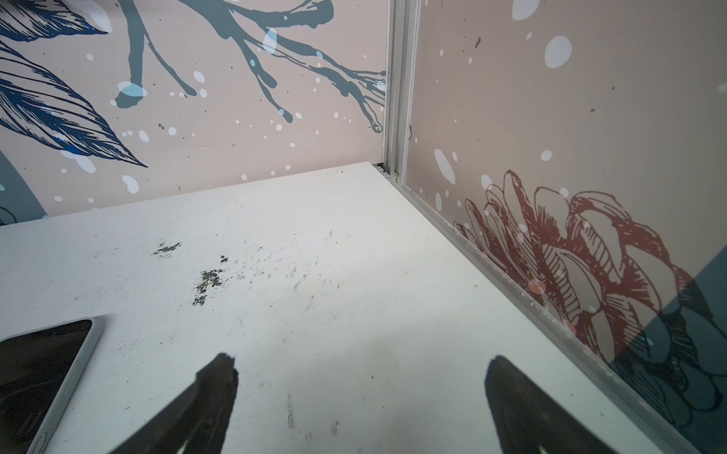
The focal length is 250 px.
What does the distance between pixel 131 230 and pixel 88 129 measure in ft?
0.493

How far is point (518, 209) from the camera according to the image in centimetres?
29.9

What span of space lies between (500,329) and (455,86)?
288mm

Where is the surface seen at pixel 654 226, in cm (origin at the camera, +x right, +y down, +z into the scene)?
(22.0, 0.3, 19.2)

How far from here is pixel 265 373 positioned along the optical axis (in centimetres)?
20.3

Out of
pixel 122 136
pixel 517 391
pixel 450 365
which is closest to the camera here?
pixel 517 391

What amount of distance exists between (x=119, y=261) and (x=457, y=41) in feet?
1.585

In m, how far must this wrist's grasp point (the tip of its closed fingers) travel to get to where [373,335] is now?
0.142

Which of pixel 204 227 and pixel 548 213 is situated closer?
pixel 548 213

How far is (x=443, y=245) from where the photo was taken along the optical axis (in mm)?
321

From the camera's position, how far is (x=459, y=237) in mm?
405

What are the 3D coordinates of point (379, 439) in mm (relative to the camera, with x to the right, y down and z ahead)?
(11, 136, 170)

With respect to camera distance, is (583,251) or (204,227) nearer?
(583,251)

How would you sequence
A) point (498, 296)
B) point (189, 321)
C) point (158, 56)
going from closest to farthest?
1. point (189, 321)
2. point (498, 296)
3. point (158, 56)

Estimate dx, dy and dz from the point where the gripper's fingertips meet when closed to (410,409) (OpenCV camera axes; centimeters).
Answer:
(3.6, 7.5, 8.9)

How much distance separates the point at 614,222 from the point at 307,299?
0.281 metres

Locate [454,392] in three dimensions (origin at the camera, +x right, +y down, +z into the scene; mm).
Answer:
(70, 120, 192)

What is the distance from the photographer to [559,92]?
0.753ft

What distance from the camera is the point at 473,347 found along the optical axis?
0.219 meters

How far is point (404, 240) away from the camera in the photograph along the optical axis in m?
0.331

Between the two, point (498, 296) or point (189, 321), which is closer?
point (189, 321)

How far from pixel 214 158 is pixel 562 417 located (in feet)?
1.637

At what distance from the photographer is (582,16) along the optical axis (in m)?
0.201

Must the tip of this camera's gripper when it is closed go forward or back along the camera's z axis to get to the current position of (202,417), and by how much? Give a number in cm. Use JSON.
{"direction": "back", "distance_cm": 1.9}

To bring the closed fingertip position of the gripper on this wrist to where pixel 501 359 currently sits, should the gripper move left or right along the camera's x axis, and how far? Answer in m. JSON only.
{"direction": "right", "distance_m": 0.049}

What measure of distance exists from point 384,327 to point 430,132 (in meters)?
0.312

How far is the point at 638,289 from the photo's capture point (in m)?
0.211
